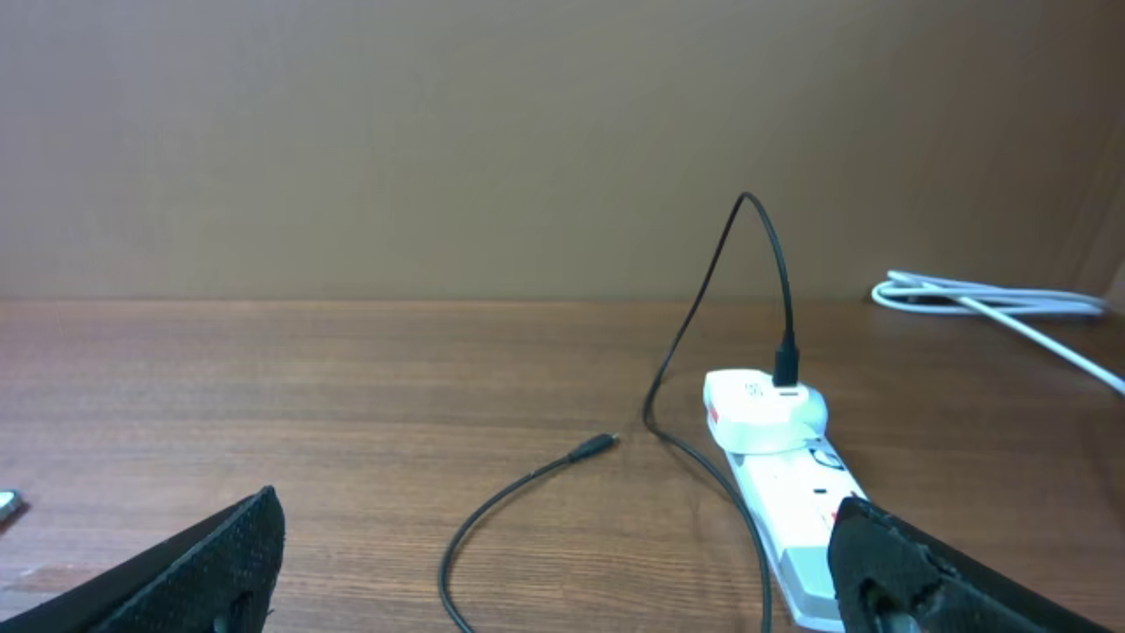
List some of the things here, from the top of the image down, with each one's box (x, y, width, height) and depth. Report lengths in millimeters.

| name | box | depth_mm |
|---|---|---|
| black USB cable | [438, 192, 362, 441] | 352 |
| white cable | [872, 271, 253, 125] | 583 |
| white power strip | [703, 369, 164, 262] | 332 |

